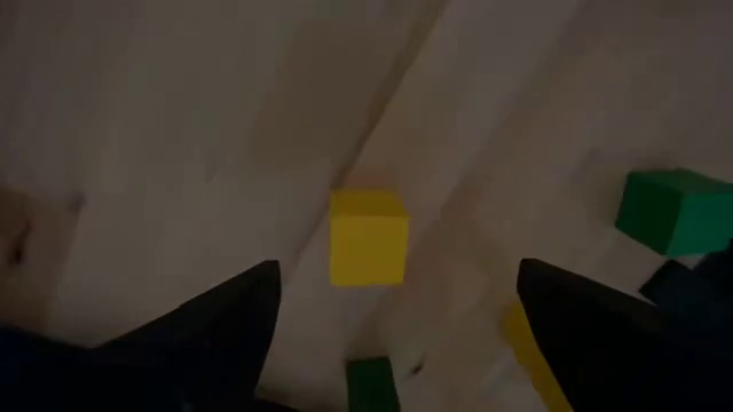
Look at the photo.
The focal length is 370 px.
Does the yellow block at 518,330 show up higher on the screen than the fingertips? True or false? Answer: false
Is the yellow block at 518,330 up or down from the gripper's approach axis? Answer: down
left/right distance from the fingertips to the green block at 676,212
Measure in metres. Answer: right by 0.119
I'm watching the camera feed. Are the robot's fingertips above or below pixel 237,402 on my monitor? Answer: above
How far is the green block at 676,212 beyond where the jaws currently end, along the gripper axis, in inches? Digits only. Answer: 1.9
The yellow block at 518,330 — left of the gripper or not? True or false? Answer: false
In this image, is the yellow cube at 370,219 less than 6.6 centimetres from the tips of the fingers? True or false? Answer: true
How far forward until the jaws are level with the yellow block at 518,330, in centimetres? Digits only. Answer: 6.3
